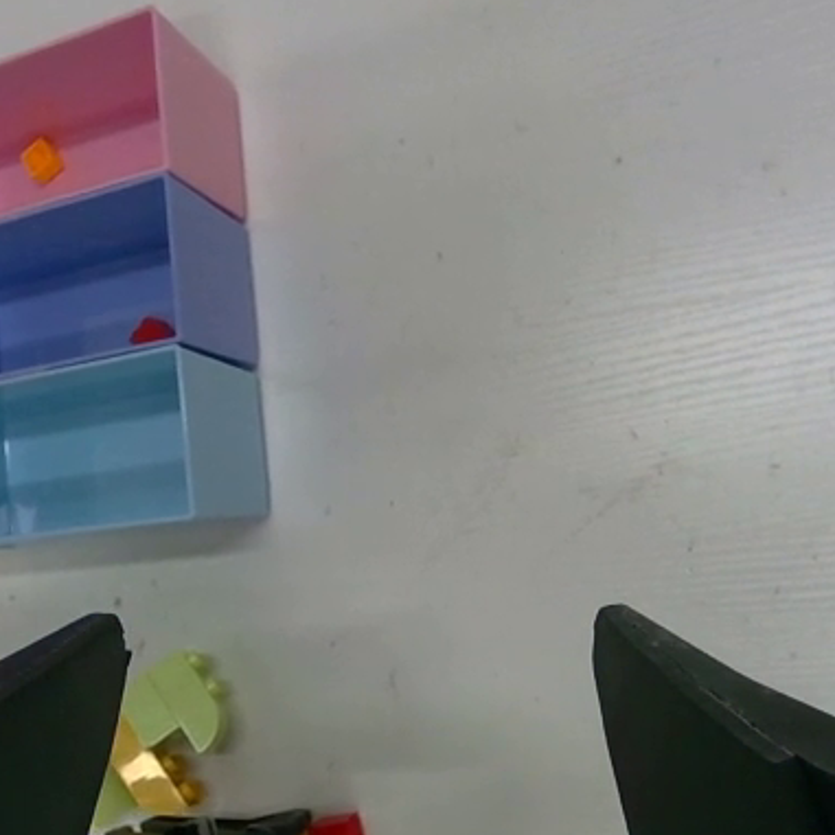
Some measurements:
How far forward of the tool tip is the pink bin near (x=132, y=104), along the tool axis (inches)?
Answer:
The pink bin near (x=132, y=104): 14.3 in.
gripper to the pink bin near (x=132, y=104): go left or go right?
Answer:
I'm going with left.
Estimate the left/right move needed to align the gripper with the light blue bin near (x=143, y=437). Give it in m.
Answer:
Close to 0.120 m to the left.
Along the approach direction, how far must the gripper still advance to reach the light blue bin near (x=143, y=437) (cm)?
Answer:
23.8 cm more.
